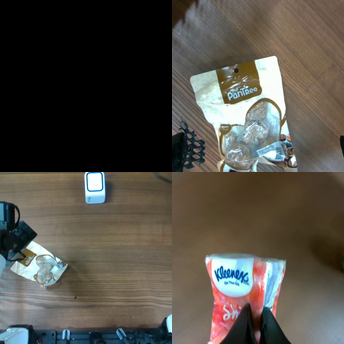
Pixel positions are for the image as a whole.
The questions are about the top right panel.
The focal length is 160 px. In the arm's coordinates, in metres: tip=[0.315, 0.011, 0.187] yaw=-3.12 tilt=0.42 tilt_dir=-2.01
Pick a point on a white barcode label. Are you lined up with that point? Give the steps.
White barcode label: pixel (270, 150)
Going straight down, the gripper lands at: (245, 97)
Offset right in the picture ≈ 0.044 m
Offset up in the picture ≈ -0.093 m
Picture right, in the arm's axes = (cos(yaw), sin(yaw)) = (cos(-3.12), sin(-3.12)) = (-1.000, -0.022)
Picture up, in the arm's axes = (-sin(yaw), cos(yaw)) = (0.022, -1.000)
Move = offset right × picture right + offset up × picture up = 0.044 × (-1.000, -0.022) + (-0.093) × (0.022, -1.000) = (-0.046, 0.092) m
New position = tip + move = (0.315, 0.011) + (-0.046, 0.092) = (0.269, 0.103) m
Length of the move = √((-0.046)² + 0.092²) = 0.103 m
Lined up (within 0.02 m)? 0.103 ≥ 0.02, so no
